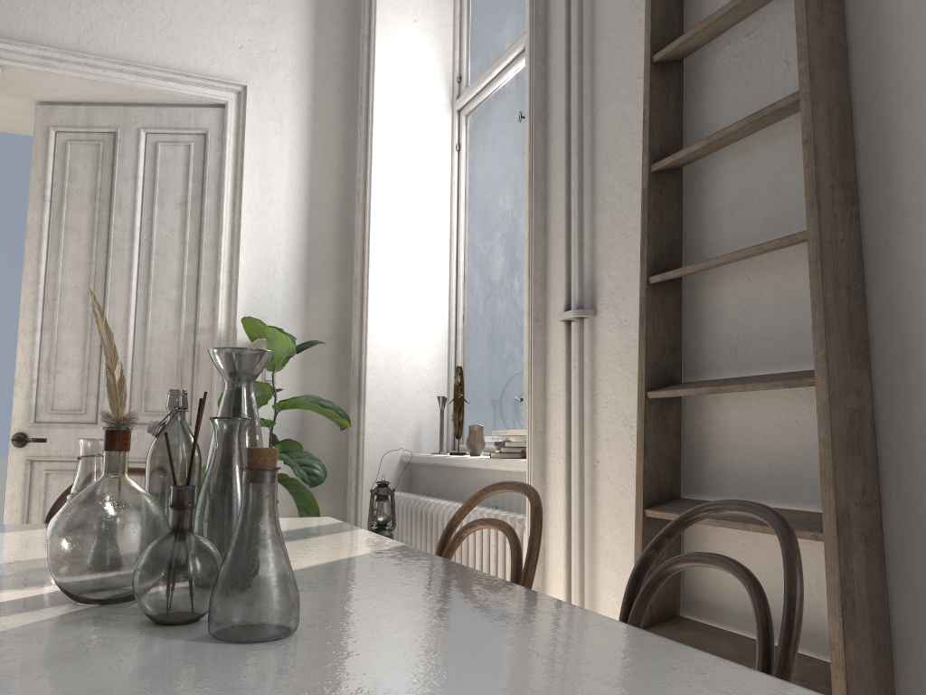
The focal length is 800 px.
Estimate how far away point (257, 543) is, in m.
0.88
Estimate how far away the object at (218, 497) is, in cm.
123.1
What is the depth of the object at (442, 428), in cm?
410.1
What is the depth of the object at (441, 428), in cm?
397.1
